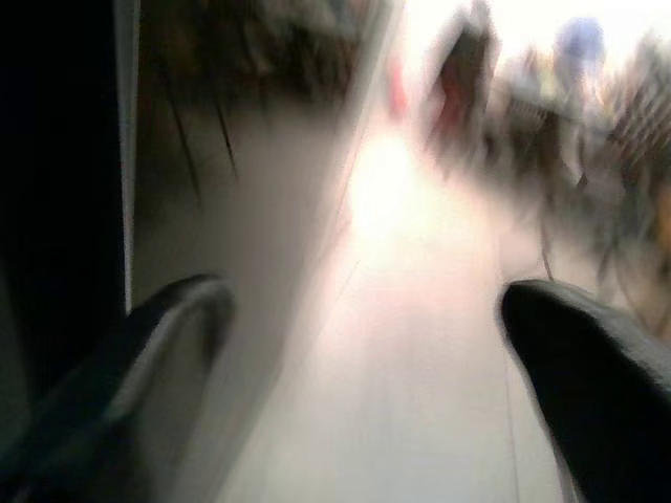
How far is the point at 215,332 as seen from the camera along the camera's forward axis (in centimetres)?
9.6

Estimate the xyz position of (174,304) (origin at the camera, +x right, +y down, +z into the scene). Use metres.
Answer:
(-0.029, 0.010, 0.078)

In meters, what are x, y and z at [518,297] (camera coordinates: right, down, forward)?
(0.042, 0.012, 0.098)

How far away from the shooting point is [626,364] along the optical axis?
0.07 metres

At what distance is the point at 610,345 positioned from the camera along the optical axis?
67 millimetres

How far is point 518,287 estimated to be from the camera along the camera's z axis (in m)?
0.10

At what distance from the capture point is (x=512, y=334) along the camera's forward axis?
102 millimetres

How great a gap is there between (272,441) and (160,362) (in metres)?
0.85

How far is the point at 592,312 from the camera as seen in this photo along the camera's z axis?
0.246 feet

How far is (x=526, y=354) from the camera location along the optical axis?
9.5cm

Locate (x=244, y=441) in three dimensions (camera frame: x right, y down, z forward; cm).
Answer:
(-17.2, 37.4, 81.9)

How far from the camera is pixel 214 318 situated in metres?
0.09

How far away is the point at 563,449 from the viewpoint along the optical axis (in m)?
0.08
